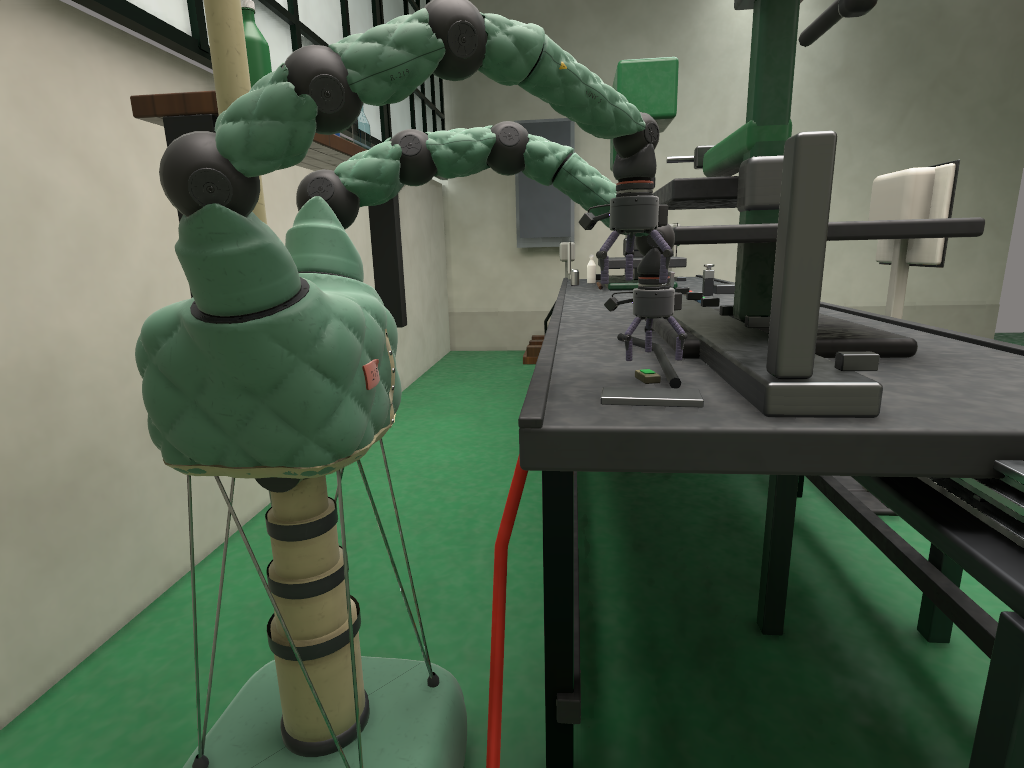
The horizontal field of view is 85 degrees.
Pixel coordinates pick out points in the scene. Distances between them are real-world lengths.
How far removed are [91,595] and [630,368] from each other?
1709mm

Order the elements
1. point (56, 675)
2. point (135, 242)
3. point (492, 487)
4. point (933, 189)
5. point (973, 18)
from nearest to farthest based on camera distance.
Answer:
point (56, 675) < point (135, 242) < point (933, 189) < point (492, 487) < point (973, 18)

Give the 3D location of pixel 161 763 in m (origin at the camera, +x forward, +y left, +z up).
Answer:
(1.299, 0.815, -0.882)

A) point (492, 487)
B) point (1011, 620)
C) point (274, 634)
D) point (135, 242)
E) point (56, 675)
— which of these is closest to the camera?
point (1011, 620)

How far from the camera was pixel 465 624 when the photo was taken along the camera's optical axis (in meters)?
1.753

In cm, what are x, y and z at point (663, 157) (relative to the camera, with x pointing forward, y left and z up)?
(580.8, -157.4, 235.4)

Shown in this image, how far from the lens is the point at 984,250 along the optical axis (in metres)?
5.695

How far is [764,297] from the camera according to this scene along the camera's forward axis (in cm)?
163.1

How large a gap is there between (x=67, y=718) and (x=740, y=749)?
167.6 centimetres

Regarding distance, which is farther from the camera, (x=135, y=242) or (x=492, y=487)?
(x=492, y=487)

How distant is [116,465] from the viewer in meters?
1.759

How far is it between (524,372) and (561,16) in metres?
3.608

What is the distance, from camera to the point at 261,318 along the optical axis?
30.28 inches

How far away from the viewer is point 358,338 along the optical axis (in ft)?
2.903

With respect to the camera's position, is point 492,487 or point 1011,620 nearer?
point 1011,620

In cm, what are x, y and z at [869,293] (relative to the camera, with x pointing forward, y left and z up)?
(590.7, -377.9, 95.7)

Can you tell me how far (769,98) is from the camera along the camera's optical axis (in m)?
1.509

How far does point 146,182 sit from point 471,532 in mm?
1733

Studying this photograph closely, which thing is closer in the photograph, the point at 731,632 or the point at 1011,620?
the point at 1011,620

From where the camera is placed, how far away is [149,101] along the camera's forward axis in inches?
41.19

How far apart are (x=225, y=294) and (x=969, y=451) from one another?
110.1cm

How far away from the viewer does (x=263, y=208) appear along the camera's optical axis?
923 millimetres

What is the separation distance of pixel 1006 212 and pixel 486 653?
270.55 inches
